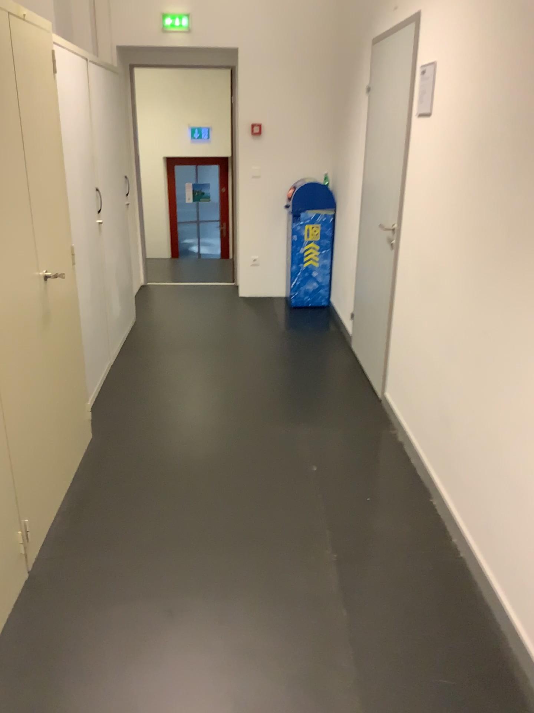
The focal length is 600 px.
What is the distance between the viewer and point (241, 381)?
3.77 meters

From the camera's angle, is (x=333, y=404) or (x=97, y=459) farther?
(x=333, y=404)

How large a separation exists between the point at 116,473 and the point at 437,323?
1595 millimetres

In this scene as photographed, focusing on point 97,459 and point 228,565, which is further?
point 97,459

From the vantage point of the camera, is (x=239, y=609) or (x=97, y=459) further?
(x=97, y=459)

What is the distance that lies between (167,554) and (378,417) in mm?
1520

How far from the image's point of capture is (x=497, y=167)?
197 cm

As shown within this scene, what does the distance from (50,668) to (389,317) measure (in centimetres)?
236

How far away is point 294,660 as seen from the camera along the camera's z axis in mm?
1800

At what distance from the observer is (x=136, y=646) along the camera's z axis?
6.02 feet

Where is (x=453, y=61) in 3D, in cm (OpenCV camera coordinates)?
(75, -115, 238)

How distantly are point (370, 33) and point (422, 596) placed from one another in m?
3.58

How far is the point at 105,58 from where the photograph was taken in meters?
4.04

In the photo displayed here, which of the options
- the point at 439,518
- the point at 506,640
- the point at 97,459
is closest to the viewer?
the point at 506,640

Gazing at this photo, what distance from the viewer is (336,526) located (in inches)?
95.0

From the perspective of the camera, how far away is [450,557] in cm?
224

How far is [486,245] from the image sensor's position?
6.76ft

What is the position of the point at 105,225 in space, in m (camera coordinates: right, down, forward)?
(-1.03, -0.79, 3.83)

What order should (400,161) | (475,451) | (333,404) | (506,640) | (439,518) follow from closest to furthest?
1. (506,640)
2. (475,451)
3. (439,518)
4. (400,161)
5. (333,404)

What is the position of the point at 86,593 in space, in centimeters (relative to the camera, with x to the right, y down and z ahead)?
(-61, 83, 203)

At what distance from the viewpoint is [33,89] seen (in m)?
2.19

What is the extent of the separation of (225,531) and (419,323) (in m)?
1.32

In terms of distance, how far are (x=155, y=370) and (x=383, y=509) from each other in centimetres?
194
